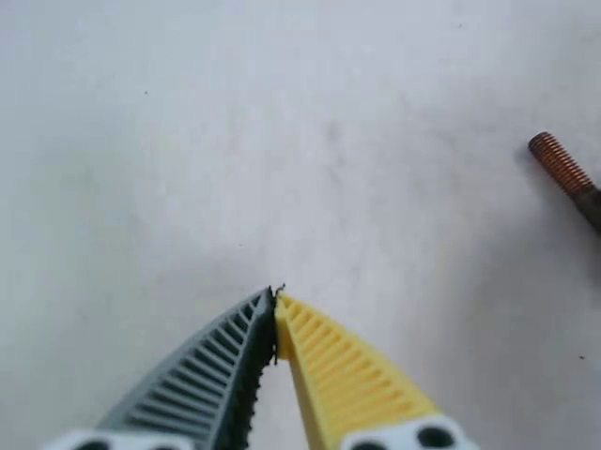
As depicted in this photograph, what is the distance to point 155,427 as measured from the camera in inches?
3.12

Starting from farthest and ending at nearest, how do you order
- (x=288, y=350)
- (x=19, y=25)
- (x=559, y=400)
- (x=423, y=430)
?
(x=19, y=25), (x=559, y=400), (x=288, y=350), (x=423, y=430)

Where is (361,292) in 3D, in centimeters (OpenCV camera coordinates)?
(2.3, 2.5, 16.1)

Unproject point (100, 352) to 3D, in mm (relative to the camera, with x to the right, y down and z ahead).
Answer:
(-77, 48, 163)

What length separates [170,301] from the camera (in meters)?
0.168

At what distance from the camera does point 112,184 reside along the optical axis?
19.0 cm

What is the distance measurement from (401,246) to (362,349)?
0.230ft

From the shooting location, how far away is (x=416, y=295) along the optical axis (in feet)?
0.520

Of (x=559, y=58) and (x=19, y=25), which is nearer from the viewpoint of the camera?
(x=559, y=58)

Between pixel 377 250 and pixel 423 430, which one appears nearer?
pixel 423 430

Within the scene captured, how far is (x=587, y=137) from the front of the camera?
6.74 inches

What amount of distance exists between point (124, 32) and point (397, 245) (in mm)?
177

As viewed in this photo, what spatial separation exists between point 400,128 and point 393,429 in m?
0.134

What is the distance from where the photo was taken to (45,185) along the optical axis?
19.3cm

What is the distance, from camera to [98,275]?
0.175m

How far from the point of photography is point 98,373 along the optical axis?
0.160 metres

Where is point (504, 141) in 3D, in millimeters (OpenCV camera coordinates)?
(84, -36, 175)

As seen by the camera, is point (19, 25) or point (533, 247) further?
point (19, 25)

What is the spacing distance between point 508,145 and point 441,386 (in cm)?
10.0

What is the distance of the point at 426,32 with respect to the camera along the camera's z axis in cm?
19.8

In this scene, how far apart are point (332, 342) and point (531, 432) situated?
8.4 centimetres

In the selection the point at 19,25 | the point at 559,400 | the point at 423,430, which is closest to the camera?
the point at 423,430

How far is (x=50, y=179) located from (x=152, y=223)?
0.057m
